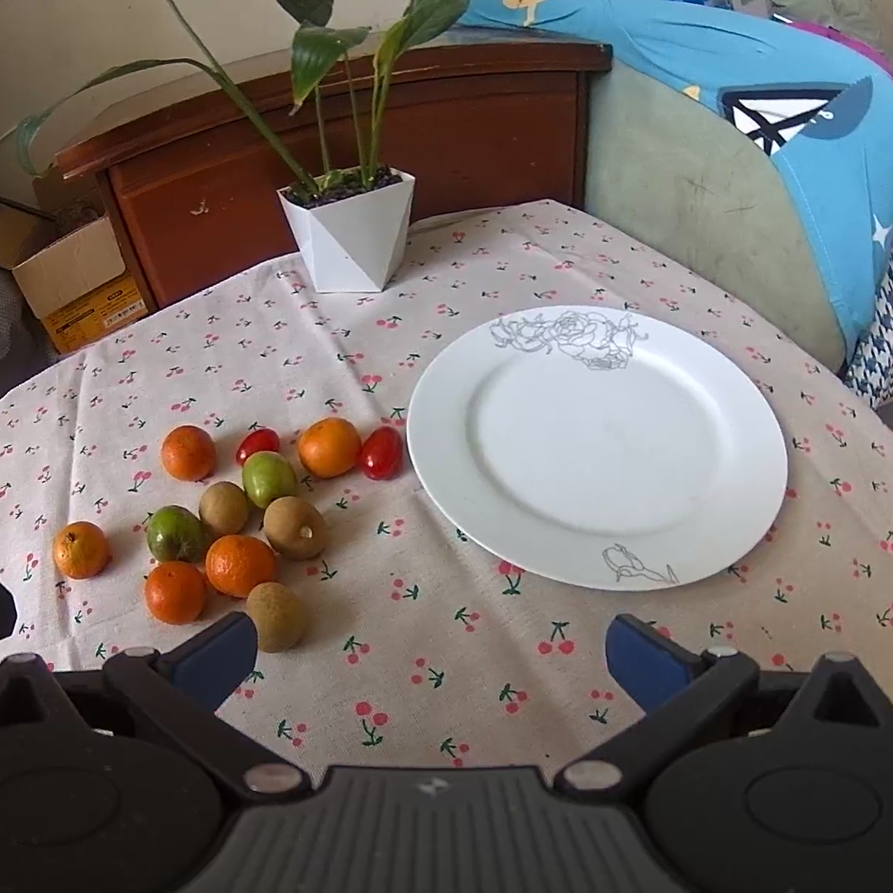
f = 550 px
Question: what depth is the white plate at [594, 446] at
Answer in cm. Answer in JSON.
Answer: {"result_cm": 27.7}

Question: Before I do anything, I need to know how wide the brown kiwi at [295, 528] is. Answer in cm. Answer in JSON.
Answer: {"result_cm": 2.9}

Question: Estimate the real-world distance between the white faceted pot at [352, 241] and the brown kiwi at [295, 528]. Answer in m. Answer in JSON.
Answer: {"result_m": 0.236}

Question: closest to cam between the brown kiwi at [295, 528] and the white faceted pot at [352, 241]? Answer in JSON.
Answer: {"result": "brown kiwi"}

